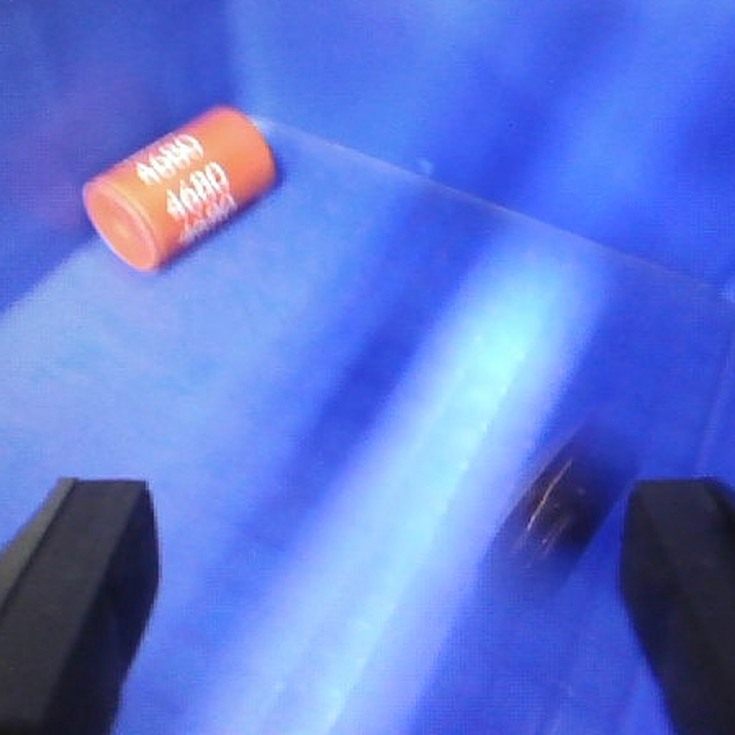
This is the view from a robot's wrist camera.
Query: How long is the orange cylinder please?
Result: 3.5 in
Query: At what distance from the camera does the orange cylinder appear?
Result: 15.3 in
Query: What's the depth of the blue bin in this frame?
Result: 16.3 in
